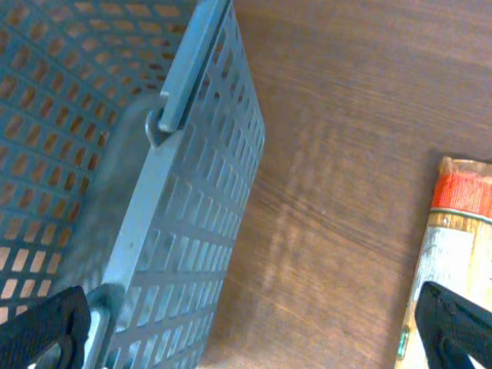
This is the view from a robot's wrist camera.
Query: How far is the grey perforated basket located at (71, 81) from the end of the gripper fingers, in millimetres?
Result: 403
